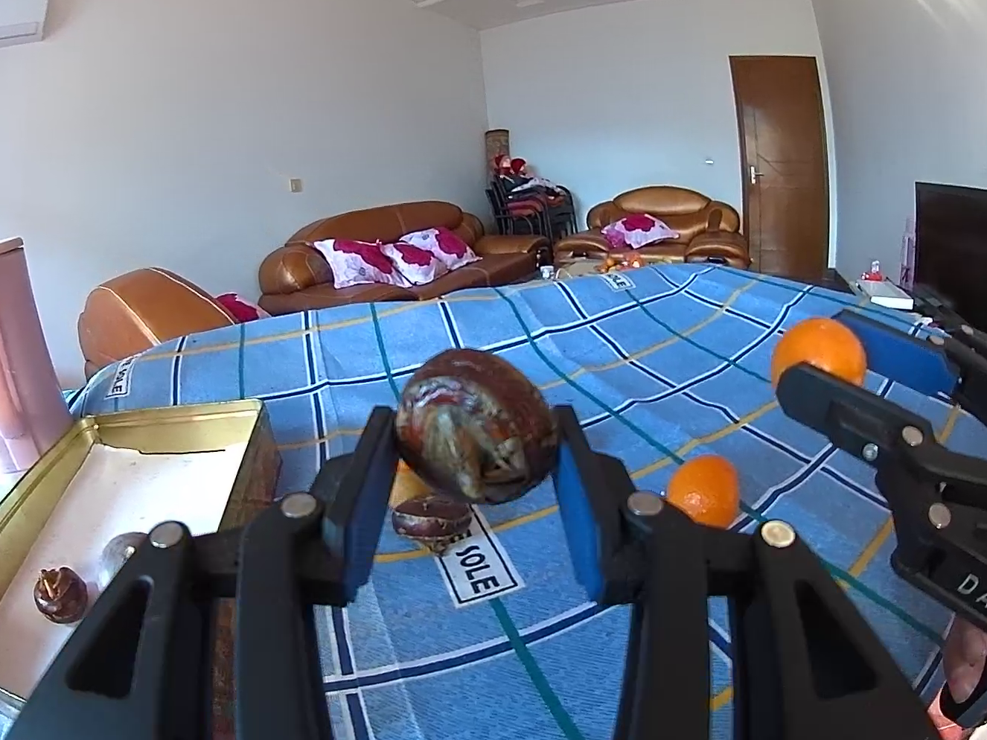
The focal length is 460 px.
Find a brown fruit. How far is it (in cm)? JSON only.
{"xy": [475, 434], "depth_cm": 9.6}
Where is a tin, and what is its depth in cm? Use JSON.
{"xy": [112, 428], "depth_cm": 29.8}
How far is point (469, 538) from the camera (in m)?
0.236
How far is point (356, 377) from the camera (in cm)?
43.7
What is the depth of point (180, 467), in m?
0.297
